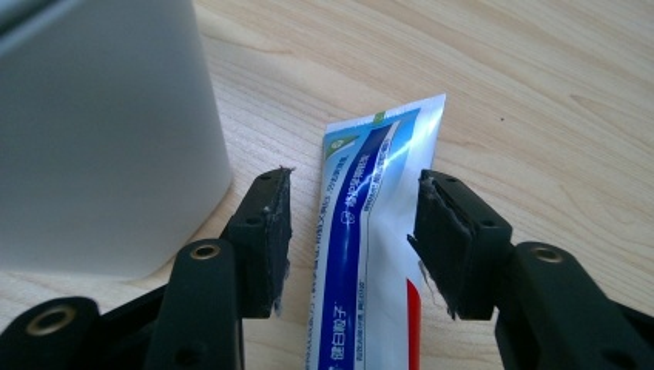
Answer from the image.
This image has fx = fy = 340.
How far off is the point at (x=417, y=307) from whoever took this picture?
12.1 cm
Can you tell how far the point at (x=392, y=131) is from the camera?
13.1 cm
Checking: how far is the point at (x=498, y=168) from my camera right now?
17.1 cm
Give the 3D distance separating the point at (x=192, y=235) and the point at (x=498, y=168).
15.0 cm
